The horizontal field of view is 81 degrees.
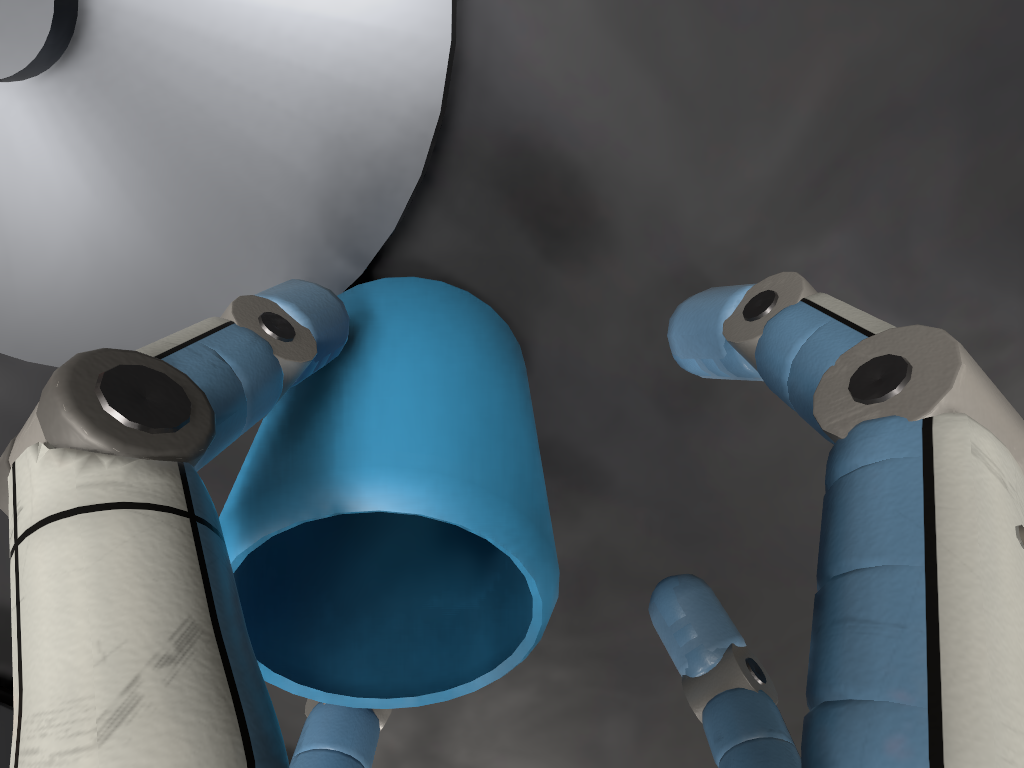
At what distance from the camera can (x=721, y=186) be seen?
0.434ft

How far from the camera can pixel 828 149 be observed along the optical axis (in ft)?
0.422

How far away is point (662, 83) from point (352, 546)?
0.118 m

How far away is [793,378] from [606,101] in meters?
0.078

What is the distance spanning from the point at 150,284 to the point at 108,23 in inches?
1.93

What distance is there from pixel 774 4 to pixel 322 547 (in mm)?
142

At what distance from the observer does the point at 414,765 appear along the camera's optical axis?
227mm

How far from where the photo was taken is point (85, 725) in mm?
40

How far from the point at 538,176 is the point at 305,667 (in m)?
0.107

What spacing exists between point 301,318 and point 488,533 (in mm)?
43

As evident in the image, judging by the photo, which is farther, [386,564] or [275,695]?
[275,695]

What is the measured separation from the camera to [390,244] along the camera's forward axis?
0.138 meters

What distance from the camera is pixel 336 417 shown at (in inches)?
3.57

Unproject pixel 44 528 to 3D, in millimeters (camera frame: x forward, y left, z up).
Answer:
(49, 38, -12)

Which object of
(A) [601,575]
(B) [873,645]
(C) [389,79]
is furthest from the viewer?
(A) [601,575]

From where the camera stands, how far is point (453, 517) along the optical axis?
0.265 feet

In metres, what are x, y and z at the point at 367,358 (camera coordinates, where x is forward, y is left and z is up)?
(0.104, 0.025, 0.004)

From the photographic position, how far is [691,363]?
103mm

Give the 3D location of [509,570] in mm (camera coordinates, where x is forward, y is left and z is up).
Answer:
(118, 0, -36)

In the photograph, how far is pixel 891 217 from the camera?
0.443 feet

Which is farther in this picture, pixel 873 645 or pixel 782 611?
pixel 782 611

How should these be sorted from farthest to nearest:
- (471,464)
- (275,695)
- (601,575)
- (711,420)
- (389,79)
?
(275,695) → (601,575) → (711,420) → (389,79) → (471,464)

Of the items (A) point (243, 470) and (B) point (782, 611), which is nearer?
(A) point (243, 470)
